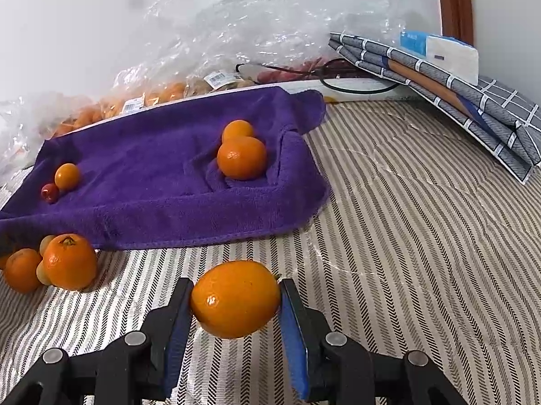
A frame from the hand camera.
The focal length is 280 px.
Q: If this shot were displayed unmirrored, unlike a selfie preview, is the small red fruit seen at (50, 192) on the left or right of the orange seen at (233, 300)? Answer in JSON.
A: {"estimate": "left"}
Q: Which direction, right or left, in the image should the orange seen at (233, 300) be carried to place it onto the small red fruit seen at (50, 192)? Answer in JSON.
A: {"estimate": "left"}
